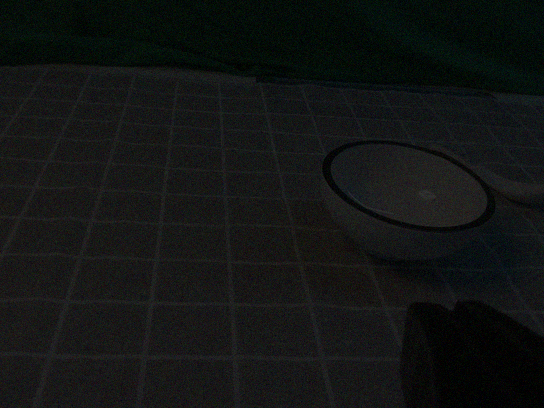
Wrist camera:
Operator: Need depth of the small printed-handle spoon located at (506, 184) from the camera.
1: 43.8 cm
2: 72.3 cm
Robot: 1
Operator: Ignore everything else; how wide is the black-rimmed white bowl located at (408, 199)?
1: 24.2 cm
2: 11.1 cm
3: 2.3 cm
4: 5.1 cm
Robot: 2
